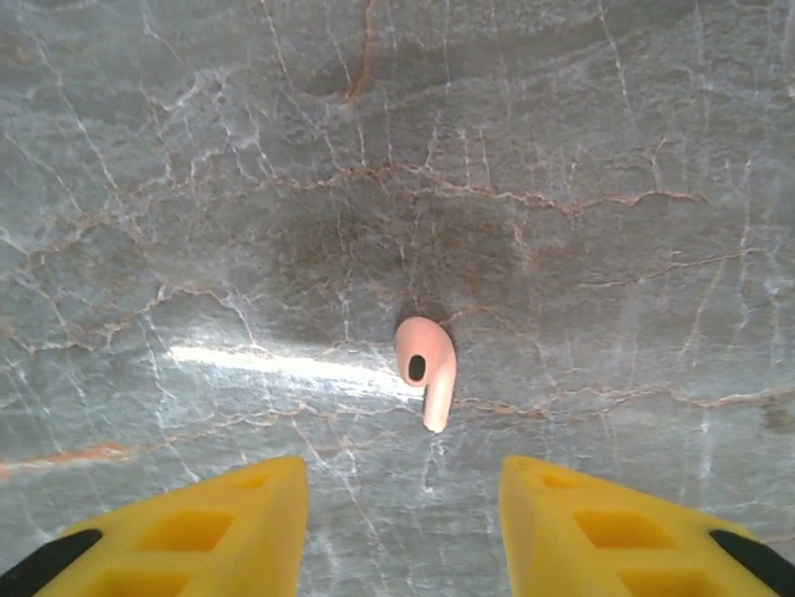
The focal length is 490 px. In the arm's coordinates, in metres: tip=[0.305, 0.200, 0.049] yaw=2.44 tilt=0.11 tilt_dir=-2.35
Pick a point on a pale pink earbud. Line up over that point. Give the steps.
Pale pink earbud: at (424, 345)
Going straight down, the gripper lands at: (402, 388)
Gap right in the picture: about 0.004 m
Gap up in the picture: about 0.018 m
Picture right, in the arm's axes = (cos(yaw), sin(yaw)) = (cos(2.44), sin(2.44)) = (-0.764, 0.645)
Picture up, in the arm's axes = (-sin(yaw), cos(yaw)) = (-0.645, -0.764)
Move = gap right * picture right + gap up * picture up = 0.004 * (-0.764, 0.645) + 0.018 * (-0.645, -0.764) = (-0.015, -0.011) m
Target = tip + move = (0.305, 0.200) + (-0.015, -0.011) = (0.290, 0.189) m
Length of the move = sqrt((-0.015)^2 + (-0.011)^2) = 0.019 m
Lined up to begin with (within 0.02 m)? 0.019 < 0.02, so yes
